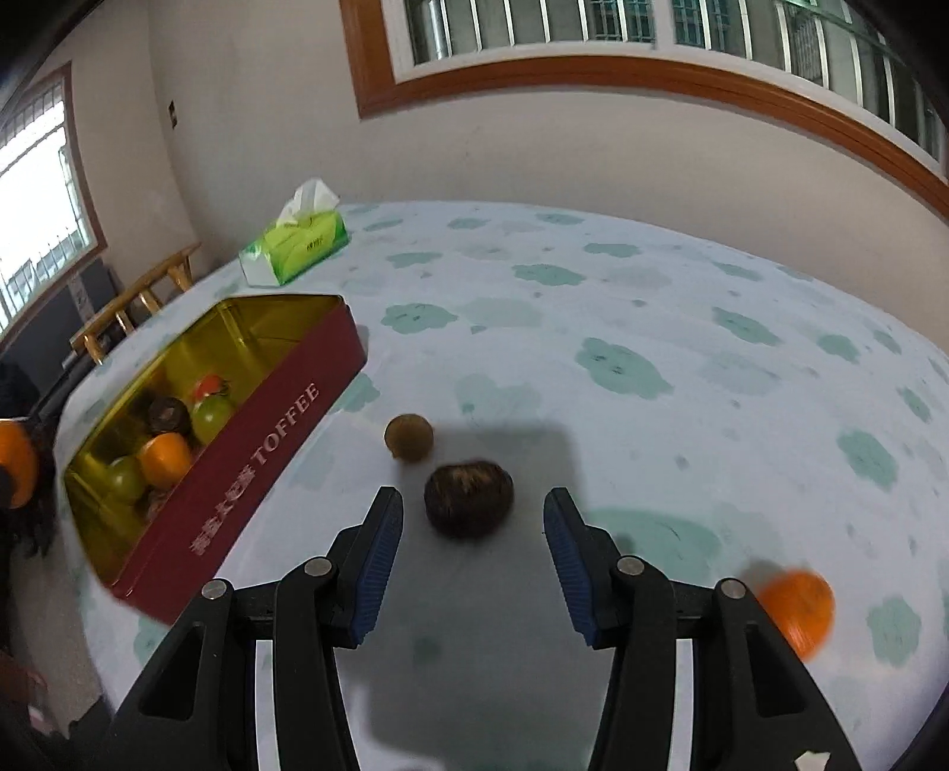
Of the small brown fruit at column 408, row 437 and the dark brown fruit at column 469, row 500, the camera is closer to the dark brown fruit.
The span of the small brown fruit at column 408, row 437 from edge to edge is 1.0 inches.
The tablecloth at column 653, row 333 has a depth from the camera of 9.6 inches.
